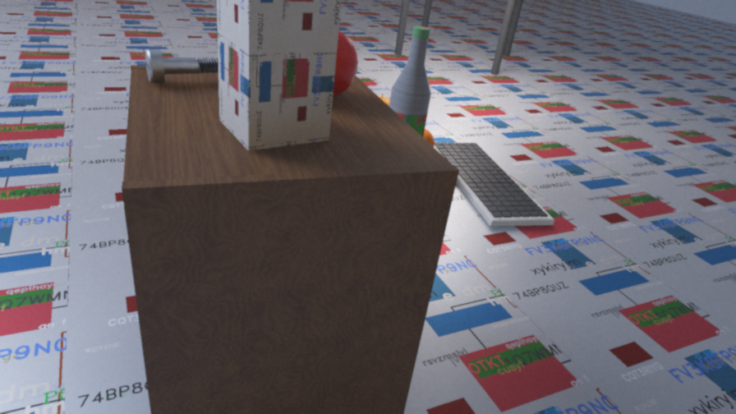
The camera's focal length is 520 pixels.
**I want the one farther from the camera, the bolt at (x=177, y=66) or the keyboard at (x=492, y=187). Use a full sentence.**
Comparing the bolt at (x=177, y=66) with the keyboard at (x=492, y=187), the object at greater depth is the keyboard.

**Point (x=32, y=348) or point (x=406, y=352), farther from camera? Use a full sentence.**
Of the two, point (x=32, y=348) and point (x=406, y=352), the farther is point (x=32, y=348).

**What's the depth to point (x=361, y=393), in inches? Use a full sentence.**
Point (x=361, y=393) is at a depth of 19.5 inches.

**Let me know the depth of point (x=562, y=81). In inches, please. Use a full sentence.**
The depth of point (x=562, y=81) is 77.4 inches.

